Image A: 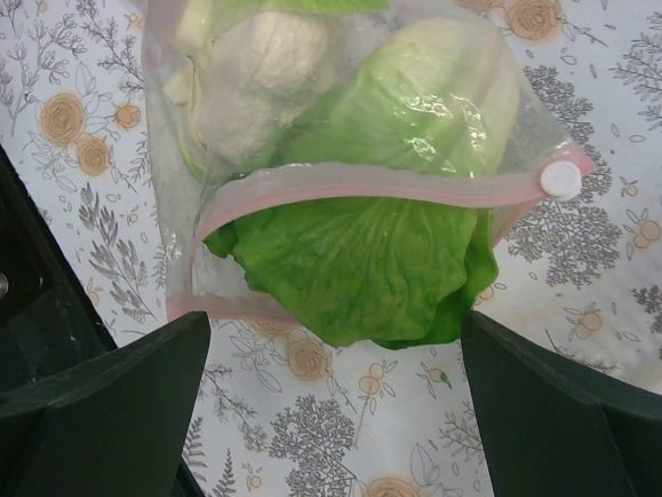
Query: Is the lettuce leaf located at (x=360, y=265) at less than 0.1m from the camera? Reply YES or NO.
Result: NO
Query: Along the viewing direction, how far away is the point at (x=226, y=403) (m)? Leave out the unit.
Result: 0.299
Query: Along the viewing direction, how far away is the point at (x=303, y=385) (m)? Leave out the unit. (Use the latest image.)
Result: 0.288
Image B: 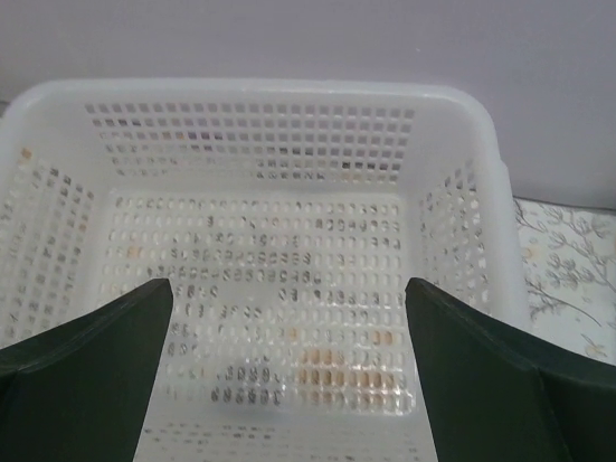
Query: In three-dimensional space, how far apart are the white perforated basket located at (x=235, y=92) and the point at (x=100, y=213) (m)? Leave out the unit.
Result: 0.175
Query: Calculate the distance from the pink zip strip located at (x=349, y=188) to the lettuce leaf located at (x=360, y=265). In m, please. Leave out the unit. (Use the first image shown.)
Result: 0.041
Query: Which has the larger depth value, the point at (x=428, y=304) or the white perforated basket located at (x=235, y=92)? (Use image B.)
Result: white perforated basket located at (x=235, y=92)
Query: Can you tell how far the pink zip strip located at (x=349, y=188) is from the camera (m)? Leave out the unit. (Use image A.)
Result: 0.157
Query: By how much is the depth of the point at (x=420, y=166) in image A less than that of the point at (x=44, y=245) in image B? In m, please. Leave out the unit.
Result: 0.140
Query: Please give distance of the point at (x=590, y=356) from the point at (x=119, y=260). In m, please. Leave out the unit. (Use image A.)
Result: 0.313
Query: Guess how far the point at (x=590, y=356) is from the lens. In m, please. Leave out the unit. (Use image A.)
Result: 0.251
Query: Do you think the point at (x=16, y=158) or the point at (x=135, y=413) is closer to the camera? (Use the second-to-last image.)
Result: point at (x=135, y=413)
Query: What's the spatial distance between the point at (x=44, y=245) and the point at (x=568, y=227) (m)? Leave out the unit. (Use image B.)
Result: 0.433
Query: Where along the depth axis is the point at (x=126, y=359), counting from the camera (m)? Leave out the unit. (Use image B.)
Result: 0.110
